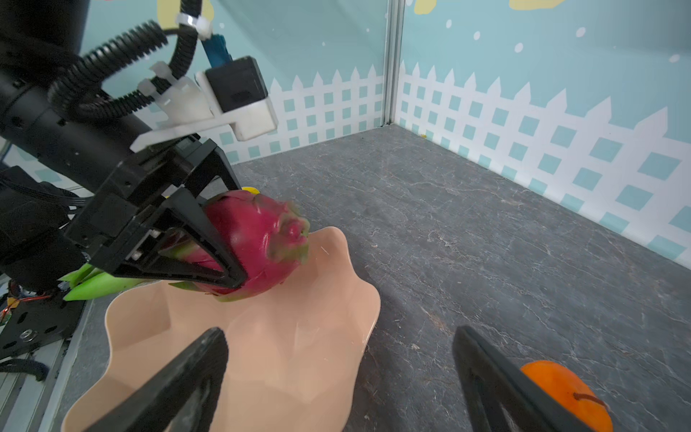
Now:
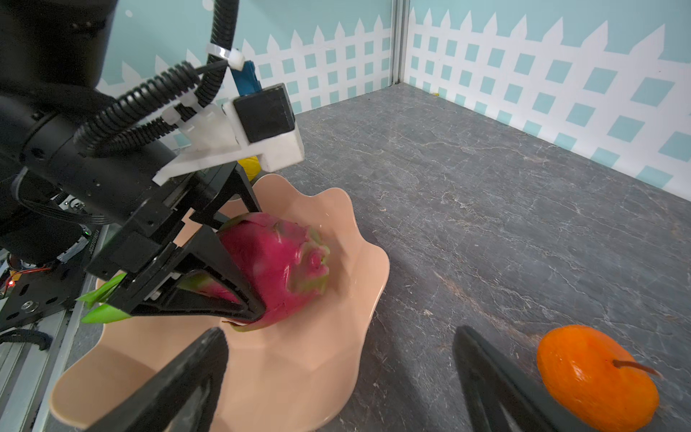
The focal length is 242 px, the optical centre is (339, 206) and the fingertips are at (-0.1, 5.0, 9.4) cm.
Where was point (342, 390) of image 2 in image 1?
[337, 421]
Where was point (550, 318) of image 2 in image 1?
[524, 353]
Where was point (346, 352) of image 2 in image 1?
[340, 384]
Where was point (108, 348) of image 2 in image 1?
[114, 379]
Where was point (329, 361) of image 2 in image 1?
[324, 393]
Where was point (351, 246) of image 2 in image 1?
[345, 279]
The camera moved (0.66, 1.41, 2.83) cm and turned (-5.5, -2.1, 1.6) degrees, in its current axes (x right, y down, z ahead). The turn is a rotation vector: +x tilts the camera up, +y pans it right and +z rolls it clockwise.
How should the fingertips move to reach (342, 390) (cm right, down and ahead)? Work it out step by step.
In image 1: (337, 421)
Lens distortion: small, but non-square pixels can throw off triangulation
Estimated depth ≈ 14.0 cm
Right of the camera ≈ 0.2 cm
Down from the camera ≈ 10.0 cm
Offset = (right, down, depth) - fingertips = (0.2, 10.0, 14.0) - (-0.1, 5.0, 9.4) = (0.3, 5.0, 4.6) cm
Between the fingers? no
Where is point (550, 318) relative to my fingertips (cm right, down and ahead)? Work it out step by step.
In image 1: (524, 353)
Lens distortion: small
With the camera's turn undone = (524, 353) rotated by (5.5, 2.1, -1.6) degrees = (532, 321)
Parallax in x = 532 - 550 = -18 px
Pixels from centre = 532 - 339 = 193 px
Depth = (focal length * move right - pixels from centre * move ahead) / parallax = (242 * 0.66 - 193 * 2.83) / (-18) = (159.72 - 546.19) / (-18) = -386.47 / (-18) = 21.5 cm
Right of the camera ≈ 18.9 cm
Down from the camera ≈ 9.4 cm
Offset = (right, down, depth) - fingertips = (18.9, 9.4, 21.5) - (-0.1, 5.0, 9.4) = (19.0, 4.4, 12.1) cm
Between the fingers? no
